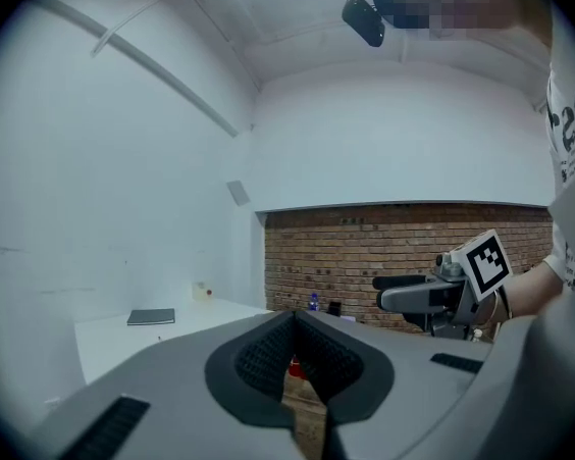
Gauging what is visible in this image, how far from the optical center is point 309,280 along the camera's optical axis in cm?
136.2

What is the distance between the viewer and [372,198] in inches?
42.99

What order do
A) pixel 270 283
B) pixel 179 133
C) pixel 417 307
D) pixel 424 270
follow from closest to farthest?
pixel 417 307
pixel 179 133
pixel 424 270
pixel 270 283

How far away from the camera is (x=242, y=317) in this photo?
0.739 metres

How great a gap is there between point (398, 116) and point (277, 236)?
1636 mm

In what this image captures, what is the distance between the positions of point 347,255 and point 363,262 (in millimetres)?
153

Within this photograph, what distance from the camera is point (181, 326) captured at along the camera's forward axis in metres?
0.554

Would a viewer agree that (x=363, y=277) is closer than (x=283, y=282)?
Yes

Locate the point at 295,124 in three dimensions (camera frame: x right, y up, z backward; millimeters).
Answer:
(69, 1063, -1396)

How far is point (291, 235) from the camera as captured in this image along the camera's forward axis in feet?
4.842

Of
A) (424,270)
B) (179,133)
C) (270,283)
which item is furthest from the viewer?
(270,283)

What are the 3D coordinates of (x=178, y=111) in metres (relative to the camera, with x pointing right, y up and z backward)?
(-0.785, 0.857, -0.835)

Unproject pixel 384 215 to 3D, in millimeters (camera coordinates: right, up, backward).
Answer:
(832, 129, -1182)

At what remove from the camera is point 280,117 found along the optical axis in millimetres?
1472

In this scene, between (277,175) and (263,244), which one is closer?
(277,175)

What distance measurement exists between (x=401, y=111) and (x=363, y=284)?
164.4 centimetres

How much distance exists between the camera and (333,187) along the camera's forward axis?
1206 mm

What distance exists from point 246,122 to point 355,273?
1.880 m

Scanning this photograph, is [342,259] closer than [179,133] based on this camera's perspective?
No

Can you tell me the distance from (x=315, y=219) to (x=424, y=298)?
1.296 meters

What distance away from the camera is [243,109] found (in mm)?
1417

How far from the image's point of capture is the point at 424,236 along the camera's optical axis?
1037 millimetres

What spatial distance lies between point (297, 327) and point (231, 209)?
1.438 meters
